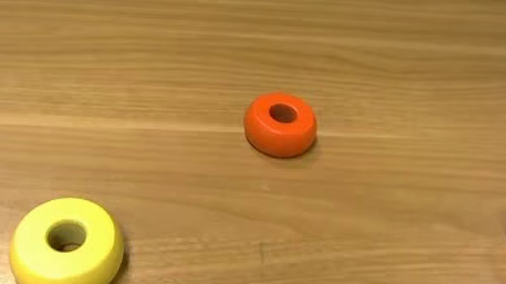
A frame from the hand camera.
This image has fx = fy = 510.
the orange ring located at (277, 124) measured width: 1.6 inches.
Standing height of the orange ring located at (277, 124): 0.8 inches.
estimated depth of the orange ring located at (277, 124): 11.6 inches.
